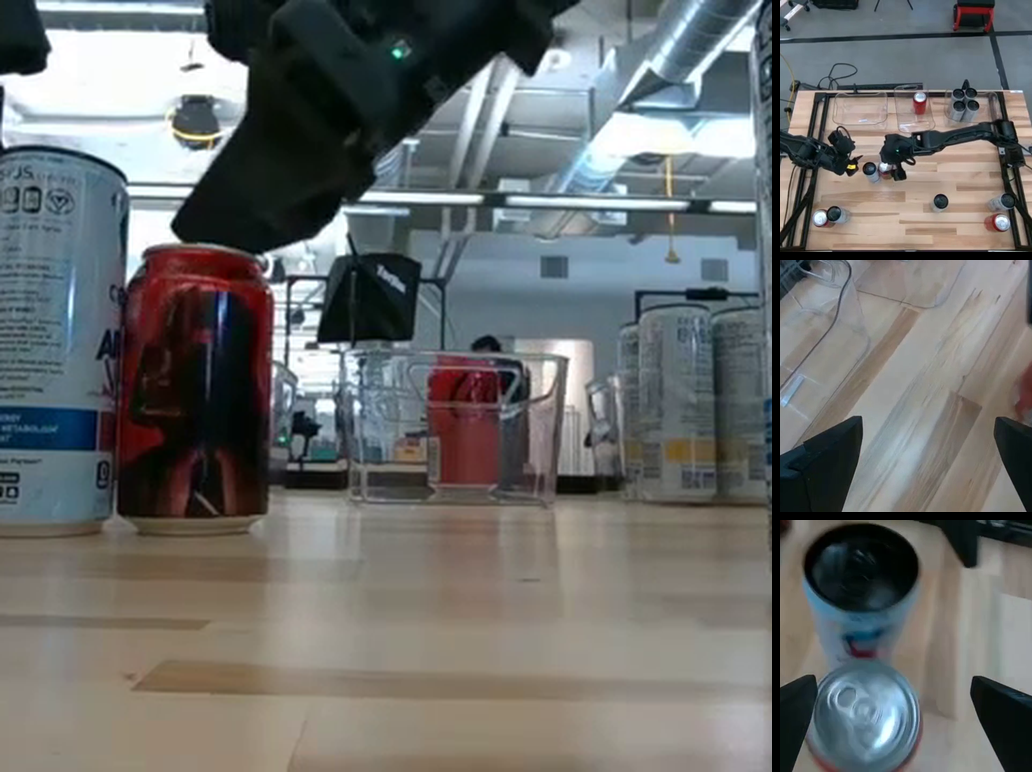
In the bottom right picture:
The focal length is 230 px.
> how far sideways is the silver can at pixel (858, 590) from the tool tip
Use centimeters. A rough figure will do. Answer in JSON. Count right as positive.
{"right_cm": -2}
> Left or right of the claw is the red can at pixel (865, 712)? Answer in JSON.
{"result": "left"}
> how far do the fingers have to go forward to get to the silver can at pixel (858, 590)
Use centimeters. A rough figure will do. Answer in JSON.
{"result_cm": 1}
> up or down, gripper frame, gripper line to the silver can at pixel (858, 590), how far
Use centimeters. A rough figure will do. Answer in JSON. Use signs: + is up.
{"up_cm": 4}
